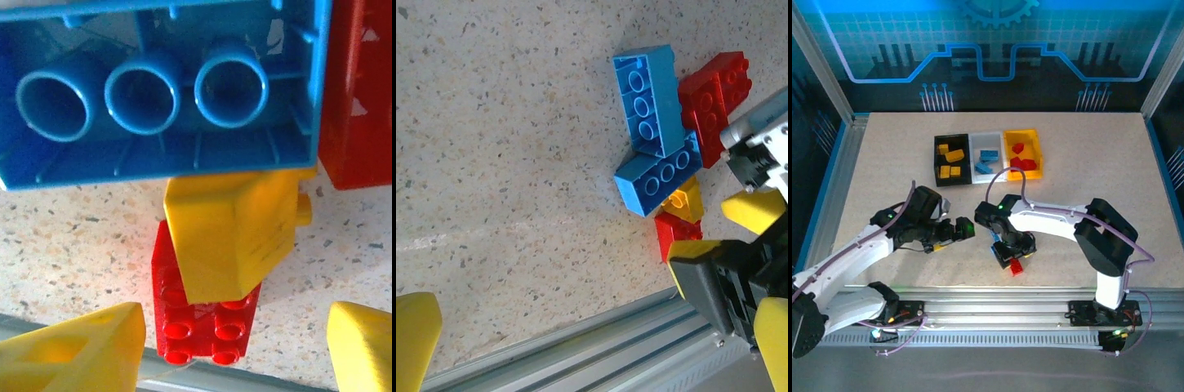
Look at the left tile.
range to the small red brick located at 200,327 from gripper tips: 15 mm
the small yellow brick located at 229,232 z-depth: 65 mm
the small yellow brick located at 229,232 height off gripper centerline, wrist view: 38 mm up
